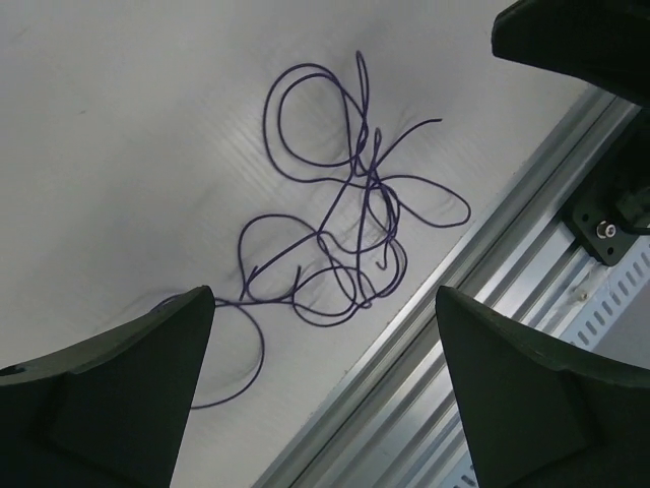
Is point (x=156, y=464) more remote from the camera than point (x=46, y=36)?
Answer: no
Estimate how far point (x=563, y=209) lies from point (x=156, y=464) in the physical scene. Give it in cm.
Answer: 31.7 centimeters
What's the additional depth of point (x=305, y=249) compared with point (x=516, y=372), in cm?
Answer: 16.9 centimeters
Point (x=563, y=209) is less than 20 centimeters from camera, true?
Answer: no
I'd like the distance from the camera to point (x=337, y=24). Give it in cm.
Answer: 23.7 centimeters
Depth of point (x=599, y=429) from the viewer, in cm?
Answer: 6.0 centimeters
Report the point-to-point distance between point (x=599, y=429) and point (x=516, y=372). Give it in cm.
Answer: 2.7 centimeters
